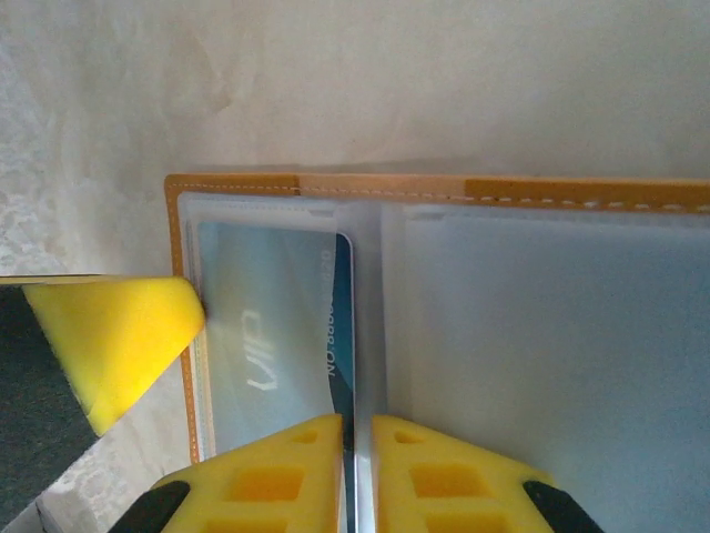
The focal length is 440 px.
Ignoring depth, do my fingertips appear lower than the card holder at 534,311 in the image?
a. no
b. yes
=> b. yes
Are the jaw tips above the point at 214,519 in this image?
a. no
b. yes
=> b. yes
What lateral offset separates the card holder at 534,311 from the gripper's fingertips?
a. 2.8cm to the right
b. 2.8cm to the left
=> a. 2.8cm to the right
